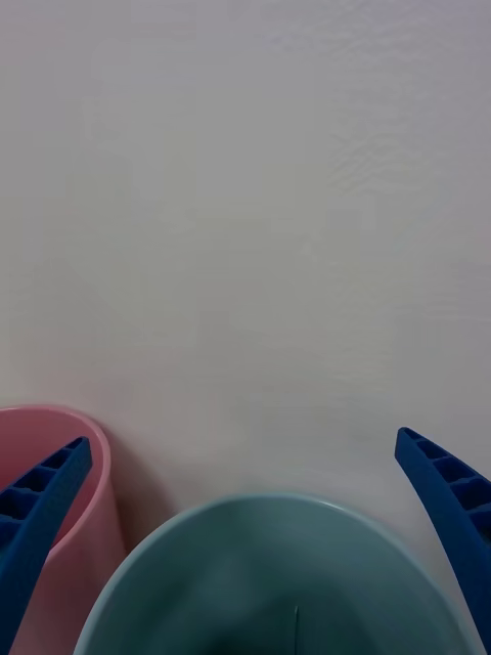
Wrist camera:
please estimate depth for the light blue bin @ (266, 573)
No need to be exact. 10 in.
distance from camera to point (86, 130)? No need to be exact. 9 in.
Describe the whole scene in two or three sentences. Two round, open-topped containers, one pink and one teal, sit along the bottom of the view against a plain pale surface. The pink one is at the lower left and the teal one is at the bottom centre, with both cut off by the photo's edge. Two blue gripper fingers with ridged inner structure reach in from the left and right sides.
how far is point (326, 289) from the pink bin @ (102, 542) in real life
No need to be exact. 8 in.
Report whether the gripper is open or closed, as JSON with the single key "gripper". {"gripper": "open"}
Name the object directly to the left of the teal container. A pink container
